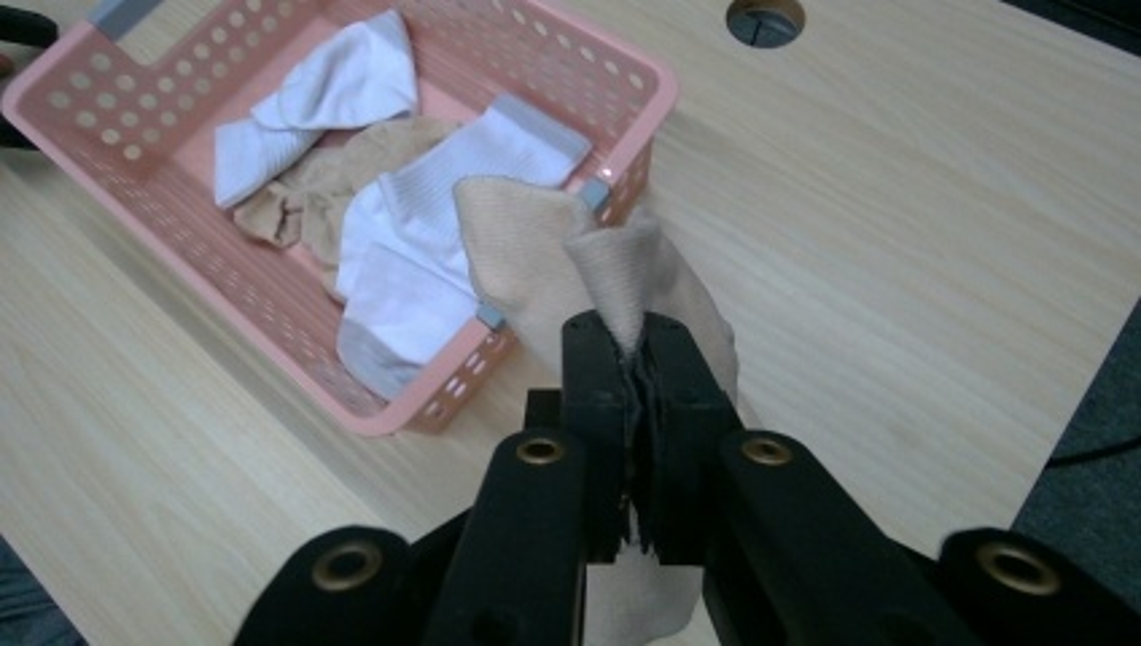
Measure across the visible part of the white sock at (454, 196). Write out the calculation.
True span ~ 18.3 cm
Opposite edges: (341, 357), (522, 102)
Apparent span = sqrt((522 - 341)**2 + (357 - 102)**2) = 313 px
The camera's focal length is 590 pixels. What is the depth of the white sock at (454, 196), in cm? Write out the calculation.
Depth = focal length * true span / apparent span = 590 * 18.3 / 313 = 34.5 cm
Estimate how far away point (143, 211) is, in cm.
29.9
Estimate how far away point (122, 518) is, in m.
0.313
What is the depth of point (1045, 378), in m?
0.287
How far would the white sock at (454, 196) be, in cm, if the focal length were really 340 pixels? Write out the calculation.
Depth = focal length * true span / apparent span = 340 * 18.3 / 313 = 19.9 cm
